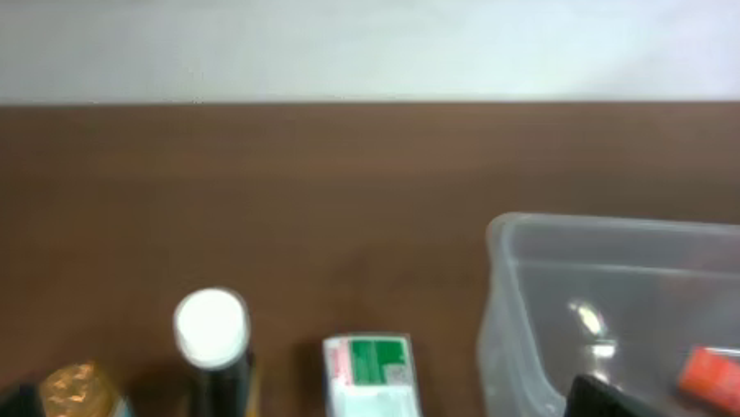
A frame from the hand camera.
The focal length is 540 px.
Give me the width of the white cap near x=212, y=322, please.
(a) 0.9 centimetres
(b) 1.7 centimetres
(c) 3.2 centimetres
c
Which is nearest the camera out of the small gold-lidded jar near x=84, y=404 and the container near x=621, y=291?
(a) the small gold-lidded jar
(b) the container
a
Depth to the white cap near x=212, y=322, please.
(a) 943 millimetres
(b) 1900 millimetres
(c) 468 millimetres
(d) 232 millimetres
d
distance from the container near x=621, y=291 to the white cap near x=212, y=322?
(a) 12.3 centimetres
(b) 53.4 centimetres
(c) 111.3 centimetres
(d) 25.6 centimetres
d
